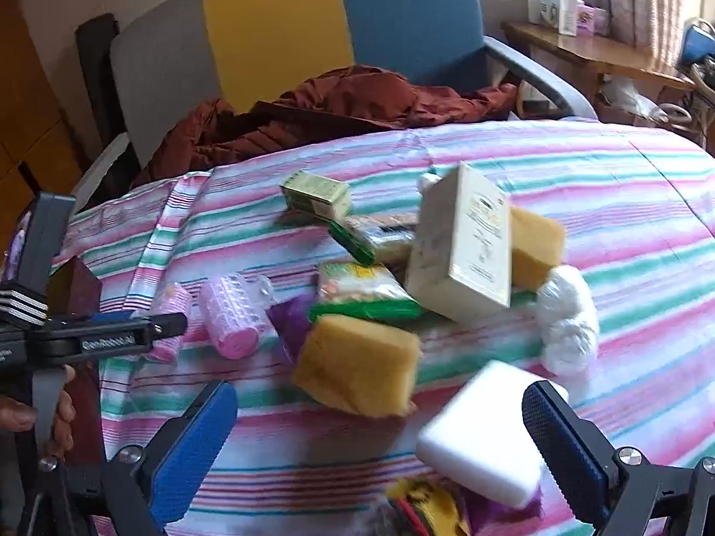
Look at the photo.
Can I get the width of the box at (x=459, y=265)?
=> Something like 2.7 in.
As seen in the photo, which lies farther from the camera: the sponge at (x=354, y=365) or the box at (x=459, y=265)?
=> It would be the box.
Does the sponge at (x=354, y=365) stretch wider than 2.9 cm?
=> Yes.
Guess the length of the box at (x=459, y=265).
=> About 4.3 in.
